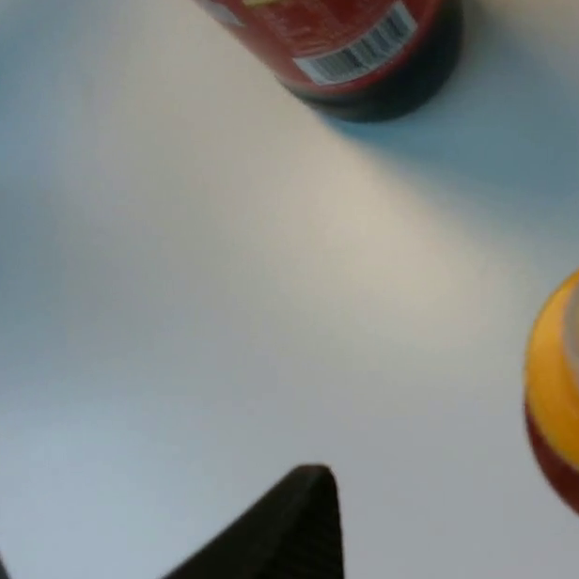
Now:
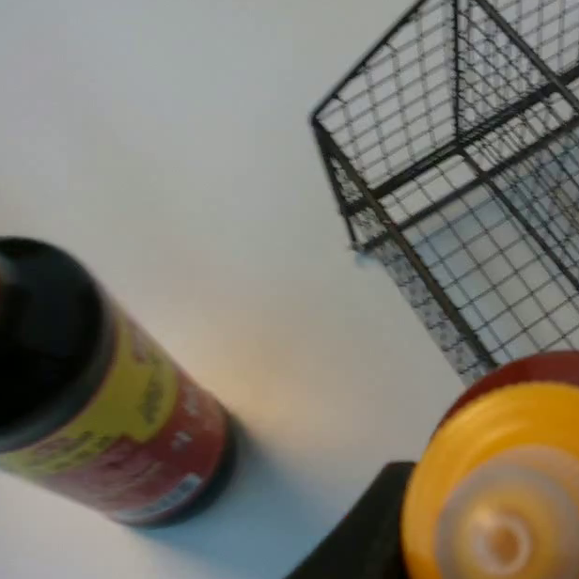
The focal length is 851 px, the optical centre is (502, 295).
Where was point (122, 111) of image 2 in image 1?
out of view
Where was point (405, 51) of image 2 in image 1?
out of view
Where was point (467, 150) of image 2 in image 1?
out of view
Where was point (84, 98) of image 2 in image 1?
out of view
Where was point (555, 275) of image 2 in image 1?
out of view
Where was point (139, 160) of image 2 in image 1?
out of view
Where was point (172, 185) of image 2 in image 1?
out of view
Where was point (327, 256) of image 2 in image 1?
out of view
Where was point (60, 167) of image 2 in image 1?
out of view
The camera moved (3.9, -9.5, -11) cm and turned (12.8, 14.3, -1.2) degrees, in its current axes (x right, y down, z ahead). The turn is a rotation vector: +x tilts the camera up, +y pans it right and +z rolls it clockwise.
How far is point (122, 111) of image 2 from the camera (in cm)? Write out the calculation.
Same point in image 1: out of view, so can't triangulate
Estimated depth ≈ 49.0 cm
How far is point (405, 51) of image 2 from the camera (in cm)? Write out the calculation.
Same point in image 1: out of view, so can't triangulate
Estimated depth ≈ 52.8 cm
